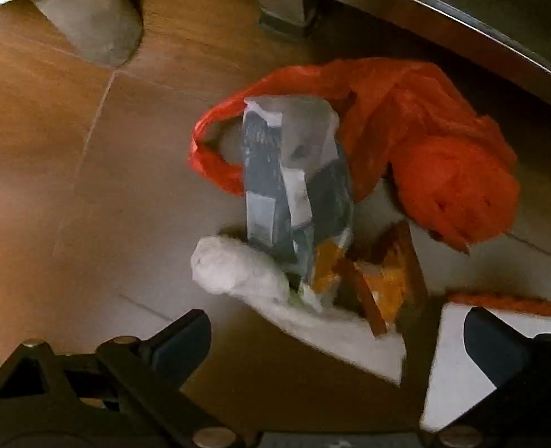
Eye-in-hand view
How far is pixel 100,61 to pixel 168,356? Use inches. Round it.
~9 in

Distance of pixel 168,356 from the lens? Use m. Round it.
Roughly 0.10 m.

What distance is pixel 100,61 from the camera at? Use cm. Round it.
Close to 26 cm.

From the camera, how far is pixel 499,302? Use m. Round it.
Maybe 0.25 m.

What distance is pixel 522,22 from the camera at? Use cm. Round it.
About 13 cm from the camera.

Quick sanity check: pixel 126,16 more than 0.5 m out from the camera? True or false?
false

